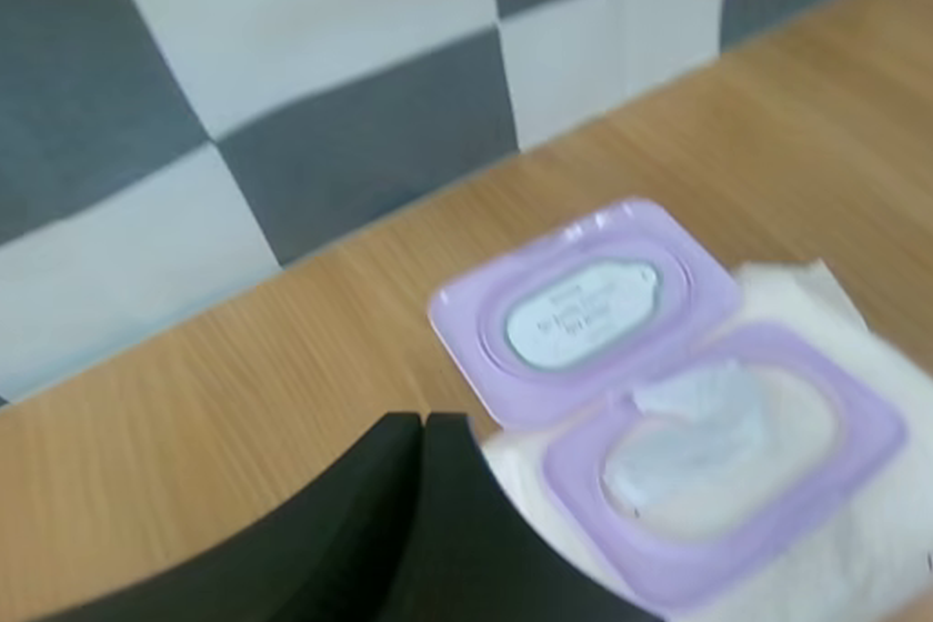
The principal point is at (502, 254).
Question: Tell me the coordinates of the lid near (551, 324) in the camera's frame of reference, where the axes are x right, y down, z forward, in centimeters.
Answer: [1.9, 2.6, 26.9]

